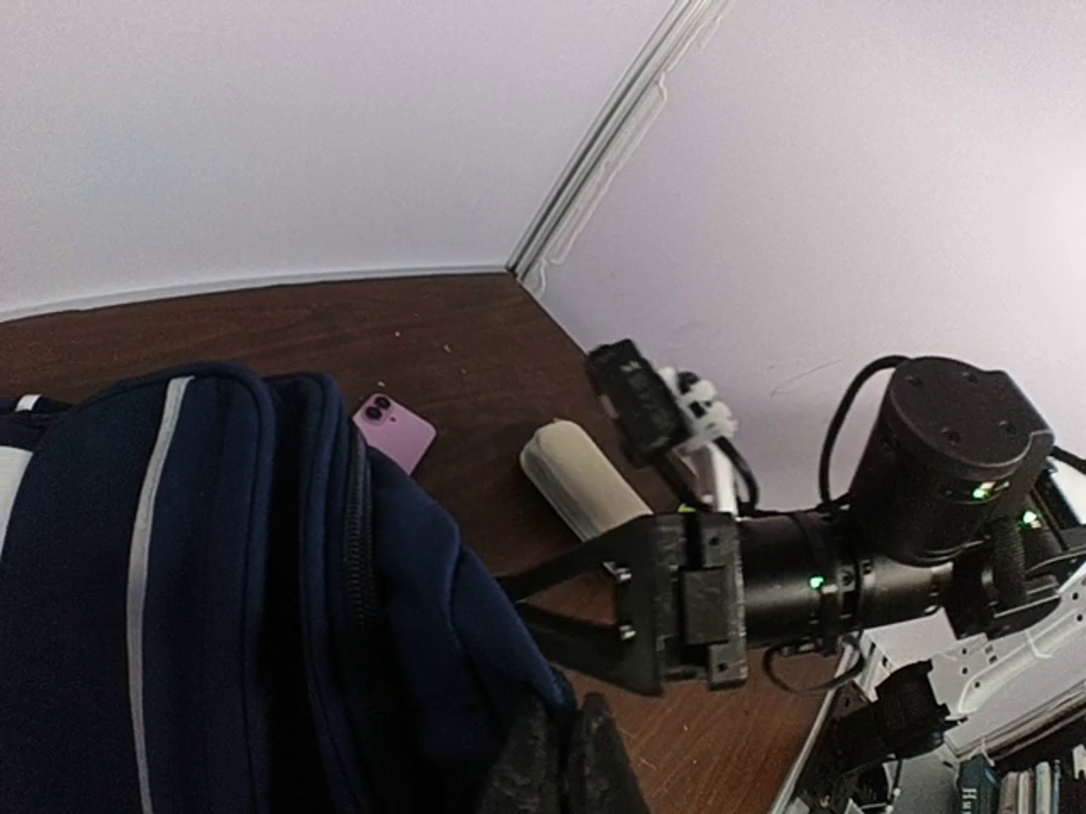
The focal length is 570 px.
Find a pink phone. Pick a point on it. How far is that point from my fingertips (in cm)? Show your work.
Where the fingertips would meet: at (562, 720), depth ≈ 9.3 cm
Pink phone: at (394, 431), depth ≈ 49.0 cm
Forward = object depth − fingertip depth = 49.0 − 9.3 = 39.7 cm
Right of the fingertips ≈ -14.4 cm
Down from the fingertips ≈ -4.7 cm
Straight-line distance = √(forward² + right² + down²) = √(39.7² + (-14.4)² + (-4.7)²) = 42.5 cm
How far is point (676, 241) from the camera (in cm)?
73.3
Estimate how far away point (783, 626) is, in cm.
19.8
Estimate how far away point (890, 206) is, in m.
0.553
